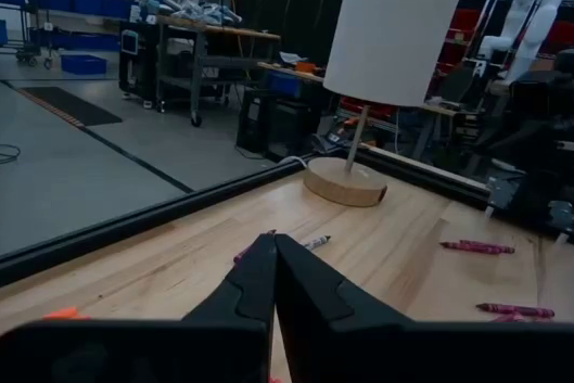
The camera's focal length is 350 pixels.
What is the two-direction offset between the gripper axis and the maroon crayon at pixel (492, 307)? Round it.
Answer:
The sideways and vertical offset from the gripper's axis to the maroon crayon at pixel (492, 307) is 26 centimeters right and 20 centimeters down.
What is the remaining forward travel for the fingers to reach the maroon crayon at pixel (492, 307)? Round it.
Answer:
The approach-axis offset between the TCP and the maroon crayon at pixel (492, 307) is 22 centimeters.
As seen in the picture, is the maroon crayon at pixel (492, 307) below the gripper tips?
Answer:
Yes.
